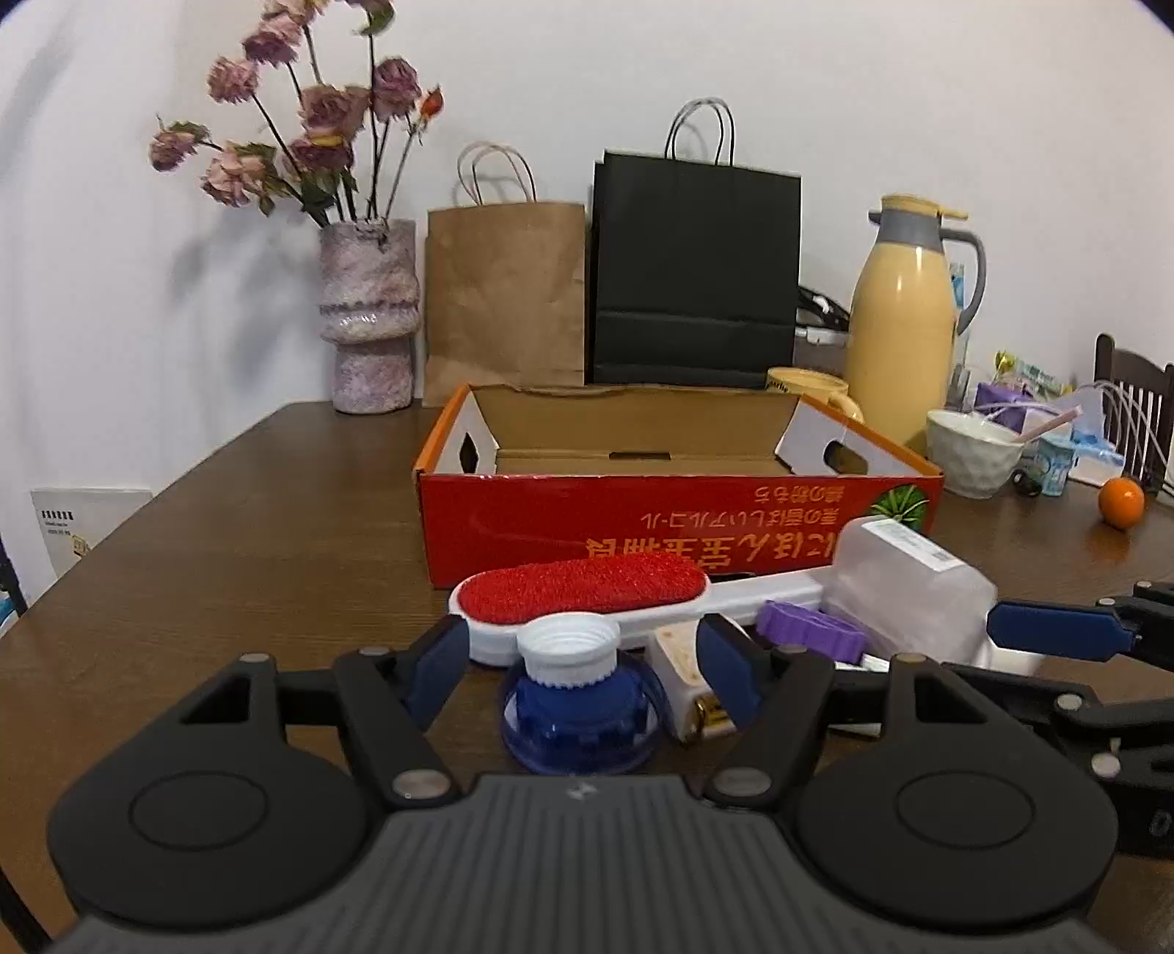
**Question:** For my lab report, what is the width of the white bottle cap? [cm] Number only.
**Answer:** 3.9

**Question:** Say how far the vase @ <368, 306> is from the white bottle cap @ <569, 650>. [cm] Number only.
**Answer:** 52.4

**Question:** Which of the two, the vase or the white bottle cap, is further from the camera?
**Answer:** vase

